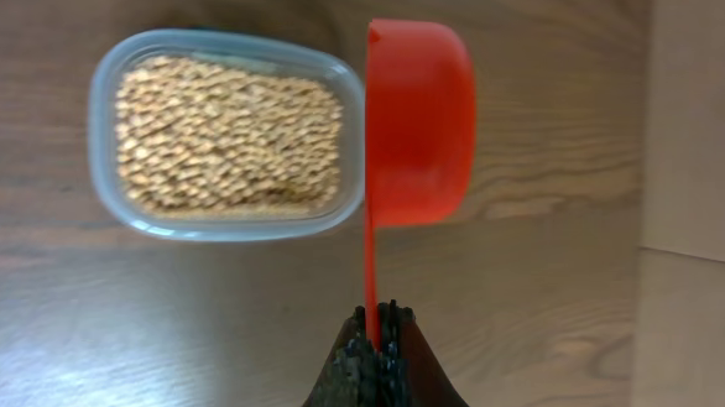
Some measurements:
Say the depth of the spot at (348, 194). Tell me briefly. 28 centimeters from the camera.
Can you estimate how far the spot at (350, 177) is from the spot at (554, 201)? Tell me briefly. approx 30 centimeters
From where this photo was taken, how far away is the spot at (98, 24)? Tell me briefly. Roughly 26 centimeters.
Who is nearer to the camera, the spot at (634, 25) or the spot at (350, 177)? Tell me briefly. The spot at (350, 177).
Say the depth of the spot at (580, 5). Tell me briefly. Its depth is about 45 centimeters.
